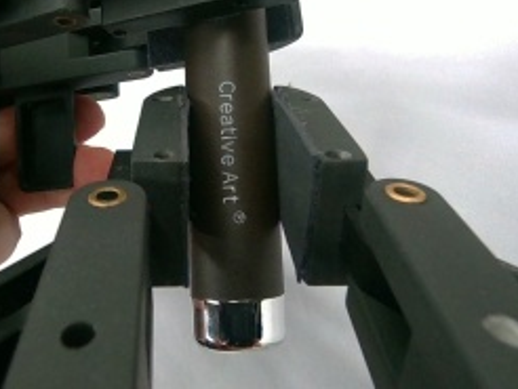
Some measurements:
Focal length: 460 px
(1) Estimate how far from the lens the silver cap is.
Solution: 0.085 meters
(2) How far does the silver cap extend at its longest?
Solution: 0.017 meters
